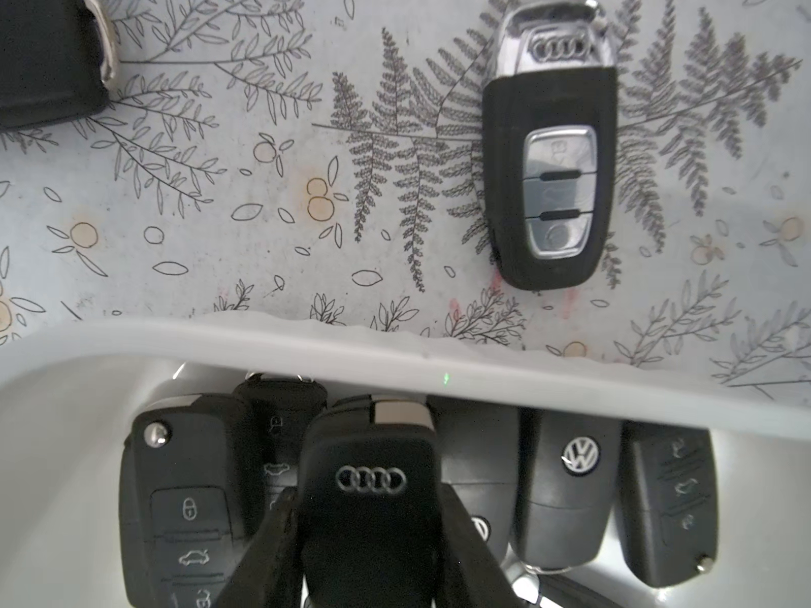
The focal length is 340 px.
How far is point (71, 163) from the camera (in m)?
0.109
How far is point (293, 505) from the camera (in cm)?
8.3
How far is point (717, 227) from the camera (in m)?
0.124
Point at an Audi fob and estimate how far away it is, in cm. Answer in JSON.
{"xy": [550, 76], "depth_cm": 9.8}
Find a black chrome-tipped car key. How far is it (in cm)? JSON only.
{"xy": [567, 444], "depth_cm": 11.4}
